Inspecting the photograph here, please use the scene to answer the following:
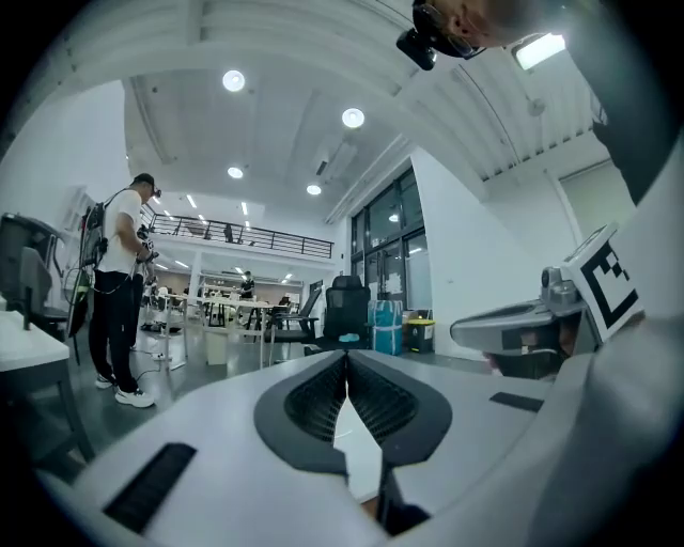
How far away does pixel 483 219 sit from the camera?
1.98m

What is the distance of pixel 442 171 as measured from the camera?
2.63 meters

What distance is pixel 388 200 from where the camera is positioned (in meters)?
4.50

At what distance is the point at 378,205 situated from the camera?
488.3 centimetres

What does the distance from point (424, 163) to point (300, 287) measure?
5.92 metres

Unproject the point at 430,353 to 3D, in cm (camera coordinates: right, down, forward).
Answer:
(142.1, 131.7, 228.7)

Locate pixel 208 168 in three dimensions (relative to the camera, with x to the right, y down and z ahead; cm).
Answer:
(-439.0, -342.8, 385.1)

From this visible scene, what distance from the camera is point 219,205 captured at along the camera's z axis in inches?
184.95

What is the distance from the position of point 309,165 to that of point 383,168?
2306 millimetres

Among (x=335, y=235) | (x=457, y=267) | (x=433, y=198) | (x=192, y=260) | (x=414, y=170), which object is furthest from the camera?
(x=335, y=235)

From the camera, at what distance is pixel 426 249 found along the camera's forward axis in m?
3.26

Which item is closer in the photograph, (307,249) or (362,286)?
(362,286)

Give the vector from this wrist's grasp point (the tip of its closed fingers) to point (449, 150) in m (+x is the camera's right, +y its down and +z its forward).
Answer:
(1.158, -1.394, 1.216)

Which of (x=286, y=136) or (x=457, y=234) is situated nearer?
(x=457, y=234)

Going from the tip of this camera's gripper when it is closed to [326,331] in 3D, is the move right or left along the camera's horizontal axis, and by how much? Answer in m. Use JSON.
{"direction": "left", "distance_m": 0.179}

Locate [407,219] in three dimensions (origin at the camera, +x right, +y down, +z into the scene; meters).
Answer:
(1.654, -1.348, 3.849)

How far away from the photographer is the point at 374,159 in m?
4.28

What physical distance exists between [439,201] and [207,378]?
4230mm

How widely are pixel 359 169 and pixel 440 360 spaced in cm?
539.5

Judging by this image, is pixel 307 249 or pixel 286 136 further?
pixel 307 249

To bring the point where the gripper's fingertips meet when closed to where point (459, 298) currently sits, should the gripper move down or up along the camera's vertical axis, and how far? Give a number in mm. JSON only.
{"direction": "down", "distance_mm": 364}

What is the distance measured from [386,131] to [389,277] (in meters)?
3.88

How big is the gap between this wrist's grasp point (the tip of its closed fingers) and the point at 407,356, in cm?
262.7

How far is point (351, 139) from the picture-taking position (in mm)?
3666

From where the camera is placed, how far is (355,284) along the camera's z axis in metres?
1.81

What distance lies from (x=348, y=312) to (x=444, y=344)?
1.86m

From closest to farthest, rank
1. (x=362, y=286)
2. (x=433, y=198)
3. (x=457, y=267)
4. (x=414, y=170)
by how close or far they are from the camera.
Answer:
(x=362, y=286) < (x=457, y=267) < (x=433, y=198) < (x=414, y=170)
